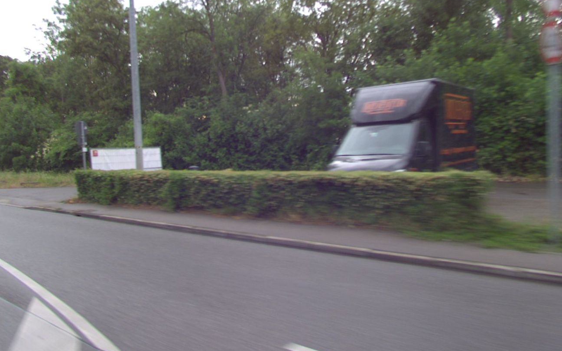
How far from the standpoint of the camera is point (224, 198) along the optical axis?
10634mm

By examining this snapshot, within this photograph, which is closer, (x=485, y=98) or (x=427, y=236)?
(x=427, y=236)

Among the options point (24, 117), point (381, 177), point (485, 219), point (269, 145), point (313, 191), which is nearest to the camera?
point (485, 219)

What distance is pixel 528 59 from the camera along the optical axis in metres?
19.8

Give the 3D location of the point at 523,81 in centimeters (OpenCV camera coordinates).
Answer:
(959, -365, 1784)

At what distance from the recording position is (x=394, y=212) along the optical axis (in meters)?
8.19

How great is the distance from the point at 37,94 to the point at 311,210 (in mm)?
44146

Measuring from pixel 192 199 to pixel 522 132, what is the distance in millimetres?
13600

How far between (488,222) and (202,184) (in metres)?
6.60

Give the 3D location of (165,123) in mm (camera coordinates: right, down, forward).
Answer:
(-7468, -3272, 27246)

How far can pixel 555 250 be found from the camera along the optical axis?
617 cm

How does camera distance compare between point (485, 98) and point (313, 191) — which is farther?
point (485, 98)

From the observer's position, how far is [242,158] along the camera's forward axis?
1043 inches

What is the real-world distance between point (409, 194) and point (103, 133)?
30984 mm

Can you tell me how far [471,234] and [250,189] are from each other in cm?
473

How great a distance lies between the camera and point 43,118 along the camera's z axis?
36.7 m

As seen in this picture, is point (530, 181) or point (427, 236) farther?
point (530, 181)

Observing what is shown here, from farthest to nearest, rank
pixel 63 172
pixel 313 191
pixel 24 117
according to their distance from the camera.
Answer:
pixel 24 117, pixel 63 172, pixel 313 191

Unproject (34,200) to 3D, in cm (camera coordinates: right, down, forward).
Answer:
(-1075, 108, 1821)

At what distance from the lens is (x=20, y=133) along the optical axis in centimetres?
3577

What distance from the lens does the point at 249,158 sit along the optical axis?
26.2 m

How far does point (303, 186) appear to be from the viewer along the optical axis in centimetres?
933

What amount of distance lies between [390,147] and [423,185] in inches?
127
